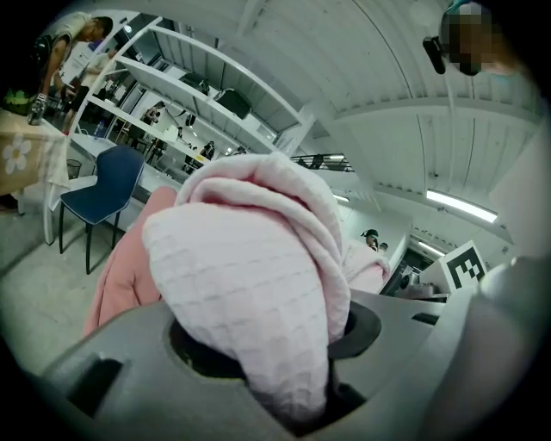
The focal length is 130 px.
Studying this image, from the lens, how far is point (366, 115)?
124.3 centimetres

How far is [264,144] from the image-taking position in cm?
104.1

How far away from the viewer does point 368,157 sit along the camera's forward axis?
2190mm

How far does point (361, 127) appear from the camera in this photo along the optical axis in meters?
1.64

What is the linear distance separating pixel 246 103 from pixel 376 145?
2.23m

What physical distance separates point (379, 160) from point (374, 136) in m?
0.61

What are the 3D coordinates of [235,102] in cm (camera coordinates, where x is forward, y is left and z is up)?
(83.6, 33.5, 97.6)

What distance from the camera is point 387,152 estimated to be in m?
1.69

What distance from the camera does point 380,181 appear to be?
2.55 meters

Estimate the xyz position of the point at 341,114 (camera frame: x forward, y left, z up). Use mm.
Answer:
(1593, -1035, 1667)

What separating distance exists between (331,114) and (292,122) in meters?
1.09

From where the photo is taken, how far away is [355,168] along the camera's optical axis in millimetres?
2391

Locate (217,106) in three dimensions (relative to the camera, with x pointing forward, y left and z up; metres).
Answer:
(0.763, 0.450, 0.872)

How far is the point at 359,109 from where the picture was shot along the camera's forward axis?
4.287ft

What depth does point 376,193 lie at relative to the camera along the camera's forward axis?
2.85m

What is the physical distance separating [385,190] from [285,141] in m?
2.69
